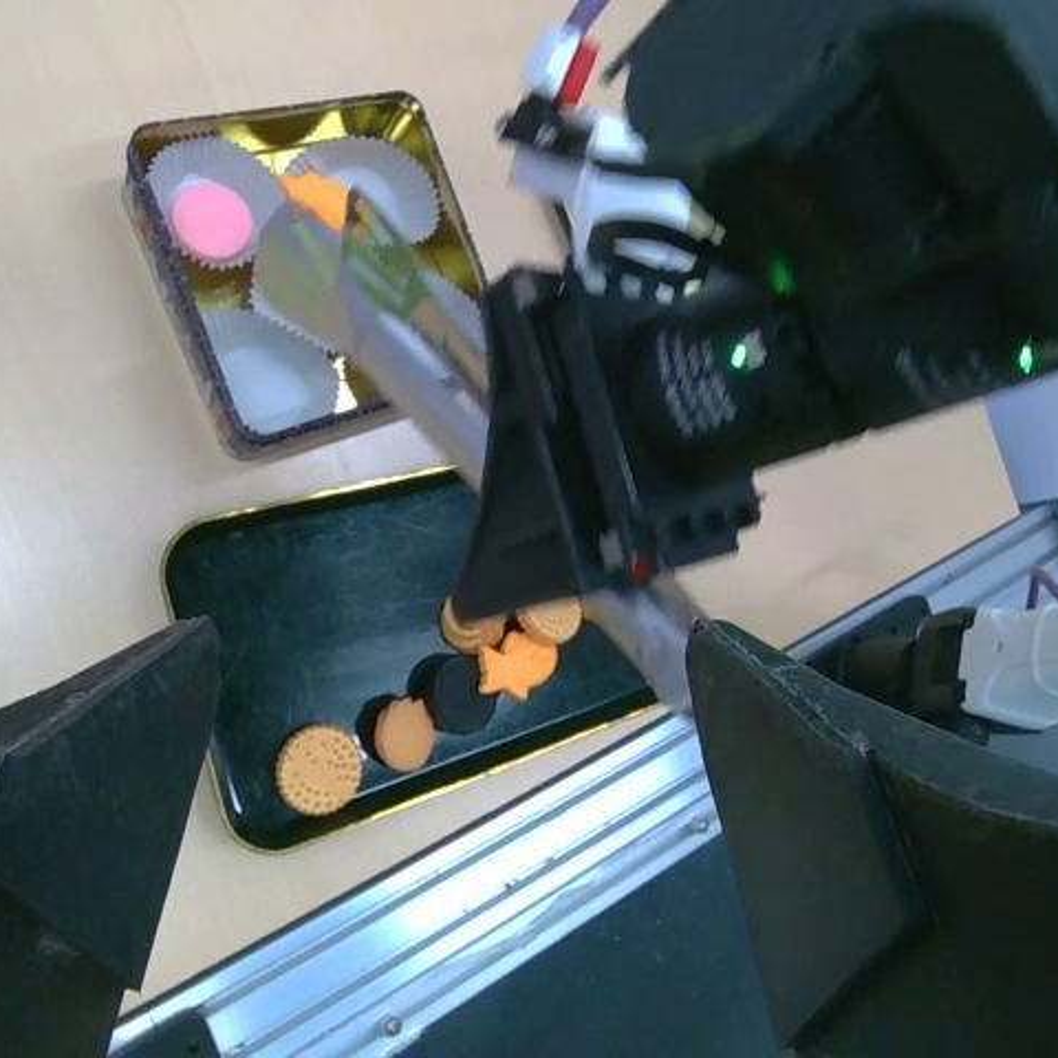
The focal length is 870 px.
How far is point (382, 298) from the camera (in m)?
0.32
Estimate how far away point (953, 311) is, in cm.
18.7
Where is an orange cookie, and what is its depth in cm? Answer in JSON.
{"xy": [320, 761], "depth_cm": 47.0}
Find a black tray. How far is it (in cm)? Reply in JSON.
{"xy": [320, 589], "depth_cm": 49.2}
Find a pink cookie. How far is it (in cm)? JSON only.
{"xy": [212, 221], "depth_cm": 47.5}
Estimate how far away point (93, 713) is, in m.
0.10
